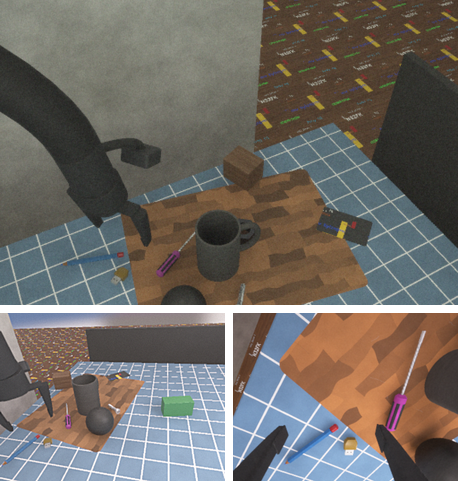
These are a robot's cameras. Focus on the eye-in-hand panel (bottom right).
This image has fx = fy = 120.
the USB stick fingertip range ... 59 millimeters.
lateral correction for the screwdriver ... Right.
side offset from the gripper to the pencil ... Left by 29 millimeters.
